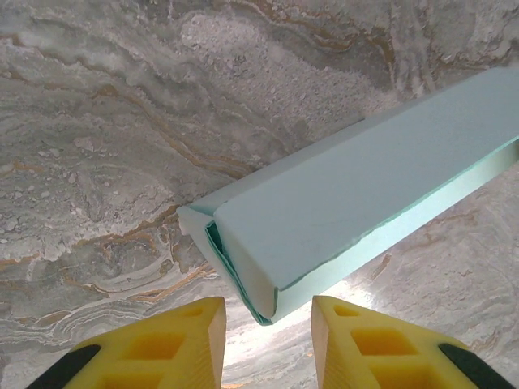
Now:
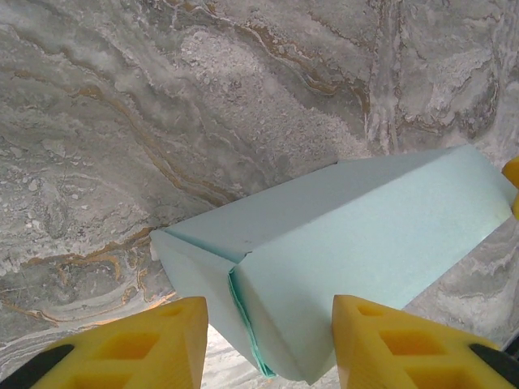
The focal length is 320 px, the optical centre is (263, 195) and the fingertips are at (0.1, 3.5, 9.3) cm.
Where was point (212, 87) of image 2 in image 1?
[216, 66]
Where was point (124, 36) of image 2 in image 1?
[128, 36]
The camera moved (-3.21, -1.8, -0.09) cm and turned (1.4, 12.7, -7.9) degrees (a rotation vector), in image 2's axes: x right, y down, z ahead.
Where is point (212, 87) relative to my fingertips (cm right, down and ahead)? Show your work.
Same point in image 1: (216, 66)
Lens distortion: small
Corrected for the turn = (216, 66) rotated by (-1.4, -12.7, 7.9) degrees = (160, 58)
Parallax in x = 160 - 212 = -52 px
Pixels from centre = 160 - 263 = -103 px
Depth = (focal length × move right - pixels from centre × move ahead) / parallax = (320 × (-3.21) - (-103) × (-0.09)) / (-52) = (-1027.2 - 9.27) / (-52) = -1036.47 / (-52) = 19.9 cm
Right of the camera = (x - centre x) × depth / focal length = (212 - 263) × 19.9 / 320 = -3.2 cm
Down from the camera = (y - centre y) × depth / focal length = (87 - 195) × 19.9 / 320 = -6.7 cm
From the fingertips = (right, down, depth) - fingertips = (-3.2, -6.7, 19.9) - (0.1, 3.5, 9.3) = (-3.3, -10.2, 10.6) cm
Between the fingers? no
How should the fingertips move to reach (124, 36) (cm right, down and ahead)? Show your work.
Same point in image 1: (128, 36)
Lens distortion: small
Corrected for the turn = (128, 36) rotated by (-1.4, -12.7, 7.9) degrees = (64, 3)
Parallax in x = 64 - 124 = -60 px
Pixels from centre = 64 - 263 = -199 px
Depth = (focal length × move right - pixels from centre × move ahead) / parallax = (320 × (-3.21) - (-199) × (-0.09)) / (-60) = (-1027.2 - 17.91) / (-60) = -1045.11 / (-60) = 17.4 cm
Right of the camera = (x - centre x) × depth / focal length = (124 - 263) × 17.4 / 320 = -7.6 cm
Down from the camera = (y - centre y) × depth / focal length = (36 - 195) × 17.4 / 320 = -8.6 cm
From the fingertips = (right, down, depth) - fingertips = (-7.6, -8.6, 17.4) - (0.1, 3.5, 9.3) = (-7.7, -12.1, 8.1) cm
Between the fingers? no
